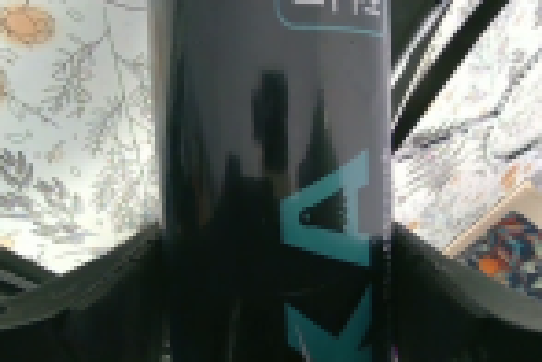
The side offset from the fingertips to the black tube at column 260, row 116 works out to 3 mm left.
